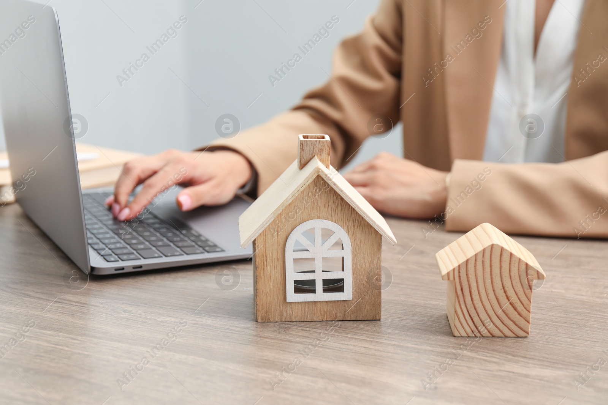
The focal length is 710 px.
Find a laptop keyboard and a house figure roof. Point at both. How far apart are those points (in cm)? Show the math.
Laptop keyboard: pixel (139, 235), depth ≈ 79.9 cm
House figure roof: pixel (298, 182), depth ≈ 59.3 cm
Difference across the image ≈ 18.9 cm
Depth difference = 79.9 - 59.3 = 20.6 cm
Distance = sqrt(difference across the image^2 + depth difference^2) = sqrt(18.9^2 + 20.6^2) = 28.0 cm
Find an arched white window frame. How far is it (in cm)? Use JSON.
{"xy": [318, 257], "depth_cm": 61.0}
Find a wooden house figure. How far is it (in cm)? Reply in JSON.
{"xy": [315, 244], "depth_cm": 60.7}
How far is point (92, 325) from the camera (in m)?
0.604
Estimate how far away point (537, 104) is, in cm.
119.2
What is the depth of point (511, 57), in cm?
118.0
